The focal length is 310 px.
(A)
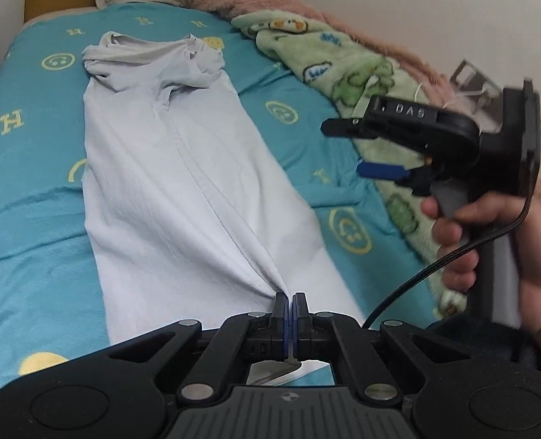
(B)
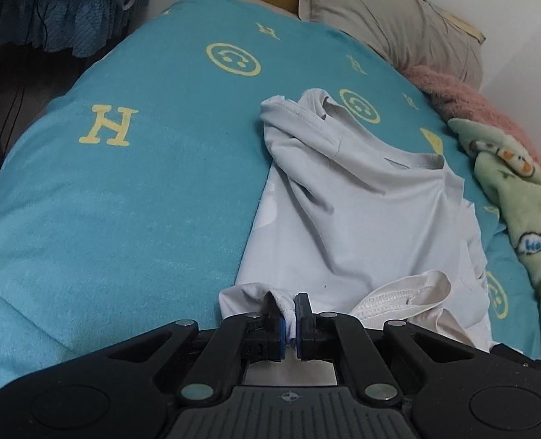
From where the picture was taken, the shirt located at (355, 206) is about 24.1 centimeters away.
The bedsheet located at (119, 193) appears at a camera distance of 18.9 centimeters.
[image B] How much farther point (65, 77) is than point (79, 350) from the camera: 62.6 centimeters.
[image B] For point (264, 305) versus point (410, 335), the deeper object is point (264, 305).
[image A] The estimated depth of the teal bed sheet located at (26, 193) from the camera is 28.4 centimeters.
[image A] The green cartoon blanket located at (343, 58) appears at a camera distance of 71.1 centimeters.
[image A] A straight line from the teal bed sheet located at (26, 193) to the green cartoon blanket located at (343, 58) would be 73.7 centimeters long.
